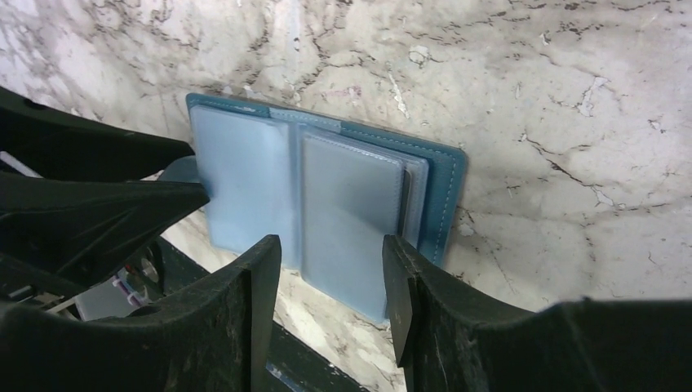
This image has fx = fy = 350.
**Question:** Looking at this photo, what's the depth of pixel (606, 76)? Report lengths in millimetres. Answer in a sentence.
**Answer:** The z-distance from the camera to pixel (606, 76) is 104 millimetres.

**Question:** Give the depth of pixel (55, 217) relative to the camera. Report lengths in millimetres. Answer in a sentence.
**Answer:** The z-distance from the camera to pixel (55, 217) is 161 millimetres.

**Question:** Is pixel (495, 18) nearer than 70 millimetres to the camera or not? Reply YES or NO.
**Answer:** NO

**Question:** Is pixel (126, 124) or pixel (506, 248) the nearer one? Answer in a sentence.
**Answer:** Looking at pixel (126, 124) and pixel (506, 248), the camera sits closer to pixel (506, 248).

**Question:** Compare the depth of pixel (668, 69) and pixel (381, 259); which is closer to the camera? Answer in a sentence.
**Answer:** When pixel (668, 69) and pixel (381, 259) are compared by distance to the camera, the closer is pixel (668, 69).

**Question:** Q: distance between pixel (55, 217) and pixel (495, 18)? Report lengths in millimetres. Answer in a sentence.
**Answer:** The actual distance between pixel (55, 217) and pixel (495, 18) is close to 200 millimetres.

